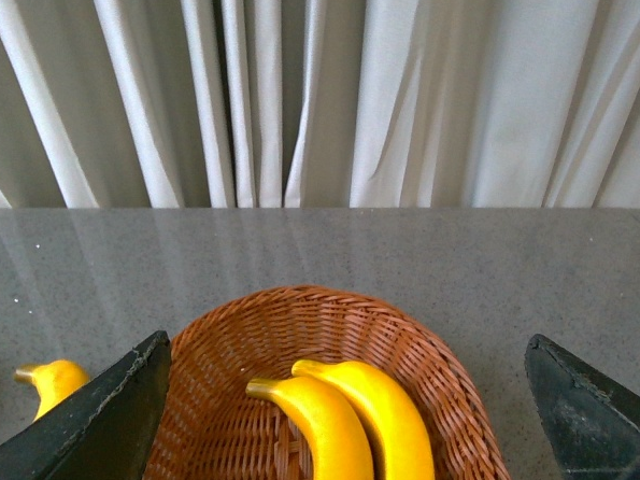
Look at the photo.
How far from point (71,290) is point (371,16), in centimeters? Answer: 47.8 centimeters
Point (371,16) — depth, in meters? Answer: 0.506 meters
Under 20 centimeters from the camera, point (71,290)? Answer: no
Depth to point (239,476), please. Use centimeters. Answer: 29.6 centimeters
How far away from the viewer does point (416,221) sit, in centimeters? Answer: 62.7 centimeters
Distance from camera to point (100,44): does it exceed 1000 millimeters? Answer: no
